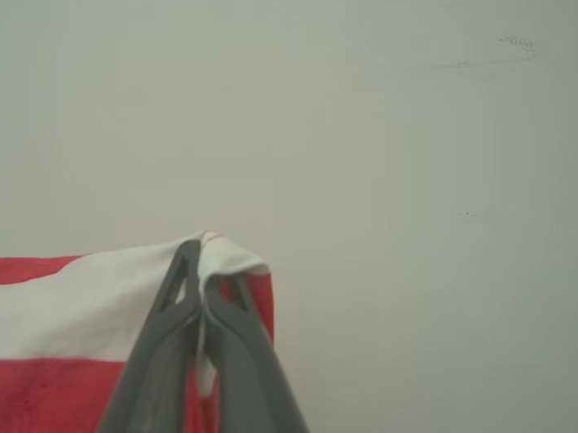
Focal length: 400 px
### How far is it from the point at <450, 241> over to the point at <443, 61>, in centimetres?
approx 14.1cm

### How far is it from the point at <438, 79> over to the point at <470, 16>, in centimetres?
approx 5.4cm

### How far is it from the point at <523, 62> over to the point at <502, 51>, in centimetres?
approx 1.8cm

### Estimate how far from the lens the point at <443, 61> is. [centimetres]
I'd estimate 33.6cm.

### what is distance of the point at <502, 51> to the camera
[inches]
About 13.3in.

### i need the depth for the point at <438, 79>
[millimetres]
Close to 335mm.

